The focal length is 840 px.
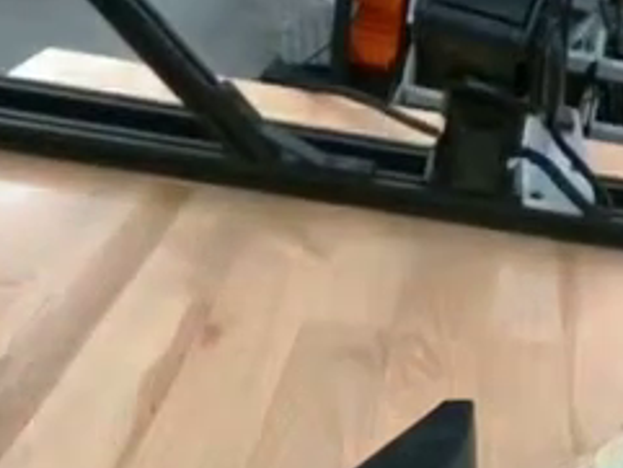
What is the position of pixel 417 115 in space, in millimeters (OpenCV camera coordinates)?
(83, -92, 653)

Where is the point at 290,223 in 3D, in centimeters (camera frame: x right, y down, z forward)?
(-1.0, -0.6, 53.4)

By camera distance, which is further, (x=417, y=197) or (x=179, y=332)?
(x=417, y=197)

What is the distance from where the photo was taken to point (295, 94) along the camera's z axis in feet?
2.282

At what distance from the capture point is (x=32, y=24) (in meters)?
3.056

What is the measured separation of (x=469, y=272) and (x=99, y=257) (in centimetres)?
20.4

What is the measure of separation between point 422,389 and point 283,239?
5.95 inches

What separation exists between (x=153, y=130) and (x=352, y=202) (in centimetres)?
14.2

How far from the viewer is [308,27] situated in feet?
8.916

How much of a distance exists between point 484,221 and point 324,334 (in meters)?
0.159

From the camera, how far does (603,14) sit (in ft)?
6.406

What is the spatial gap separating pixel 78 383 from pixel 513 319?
0.220m

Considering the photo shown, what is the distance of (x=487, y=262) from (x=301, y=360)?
0.149m

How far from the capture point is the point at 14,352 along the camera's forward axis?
416 mm

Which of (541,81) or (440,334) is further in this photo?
(541,81)

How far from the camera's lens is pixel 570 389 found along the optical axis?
406 mm

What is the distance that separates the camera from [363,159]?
58.4 centimetres

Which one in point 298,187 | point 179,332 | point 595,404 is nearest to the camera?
point 595,404

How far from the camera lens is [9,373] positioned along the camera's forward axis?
0.404 m

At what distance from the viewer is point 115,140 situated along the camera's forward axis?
1.884 feet

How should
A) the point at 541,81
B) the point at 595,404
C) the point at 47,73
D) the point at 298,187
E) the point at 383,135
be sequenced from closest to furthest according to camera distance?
1. the point at 595,404
2. the point at 541,81
3. the point at 298,187
4. the point at 383,135
5. the point at 47,73

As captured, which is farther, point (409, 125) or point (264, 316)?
point (409, 125)

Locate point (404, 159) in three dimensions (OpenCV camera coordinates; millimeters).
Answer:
(65, -51, 582)
